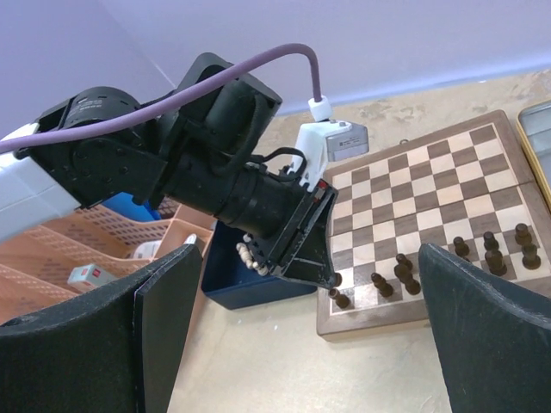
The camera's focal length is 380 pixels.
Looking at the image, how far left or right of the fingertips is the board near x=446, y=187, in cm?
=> 17.9 cm to the right, approximately.
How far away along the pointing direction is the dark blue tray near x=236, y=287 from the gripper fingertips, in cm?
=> 16.8 cm more.
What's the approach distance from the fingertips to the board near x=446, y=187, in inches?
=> 10.0 in more.
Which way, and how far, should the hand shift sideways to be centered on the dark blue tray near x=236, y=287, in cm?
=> Maybe 10.7 cm to the left.
